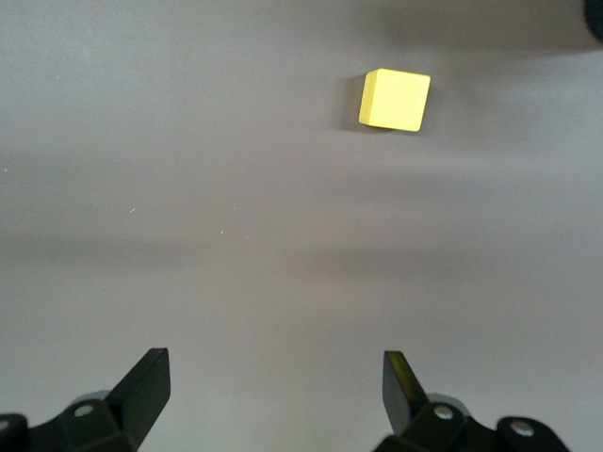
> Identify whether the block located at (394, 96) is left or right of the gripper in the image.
right
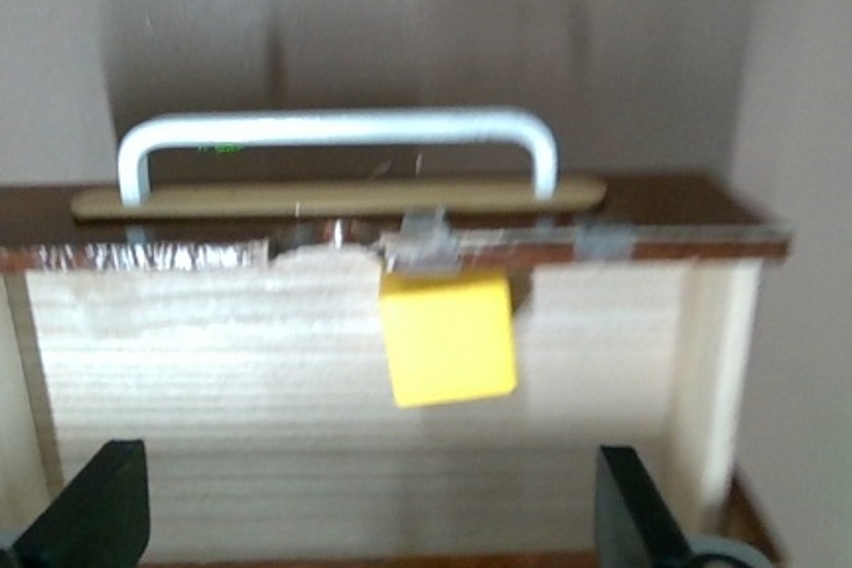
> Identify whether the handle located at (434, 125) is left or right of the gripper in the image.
right
